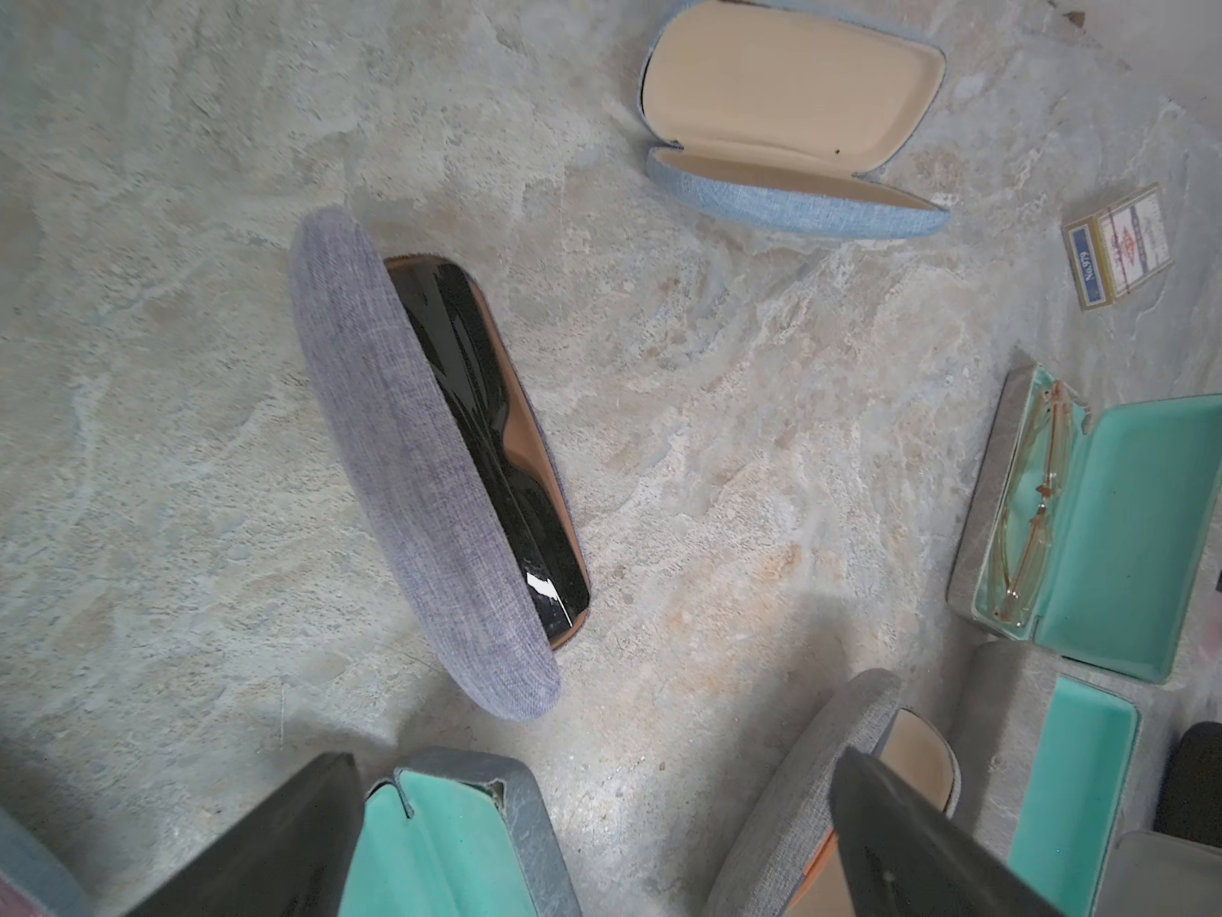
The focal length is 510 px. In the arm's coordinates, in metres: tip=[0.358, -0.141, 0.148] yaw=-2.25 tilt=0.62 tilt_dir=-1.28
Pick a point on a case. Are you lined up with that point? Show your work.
Case: pixel (783, 97)
Going straight down, the gripper lands at: (525, 670)
Gap right in the picture: about 0.144 m
Gap up in the picture: about 0.234 m
Picture right, in the arm's axes = (cos(yaw), sin(yaw)) = (cos(-2.25), sin(-2.25)) = (-0.628, -0.778)
Picture up, in the arm's axes = (-sin(yaw), cos(yaw)) = (0.778, -0.628)
Move = gap right * picture right + gap up * picture up = 0.144 * (-0.628, -0.778) + 0.234 * (0.778, -0.628) = (0.092, -0.259) m
New position = tip + move = (0.358, -0.141) + (0.092, -0.259) = (0.450, -0.400) m
Length of the move = sqrt(0.092^2 + (-0.259)^2) = 0.275 m
Lined up (within 0.02 m)? 0.275 >= 0.02, so no
